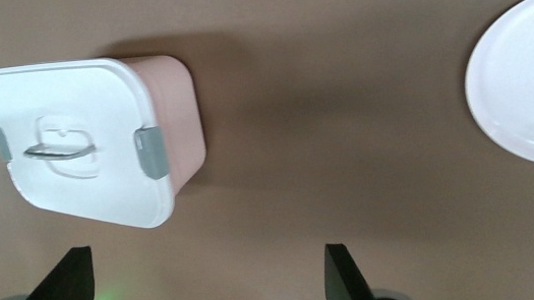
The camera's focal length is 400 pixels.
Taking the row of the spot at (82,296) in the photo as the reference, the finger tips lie above it.
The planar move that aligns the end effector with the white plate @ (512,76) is 30.2 cm to the right and 6.5 cm up.
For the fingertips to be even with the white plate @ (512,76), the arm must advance 24.9 cm.
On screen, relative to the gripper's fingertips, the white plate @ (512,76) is higher.
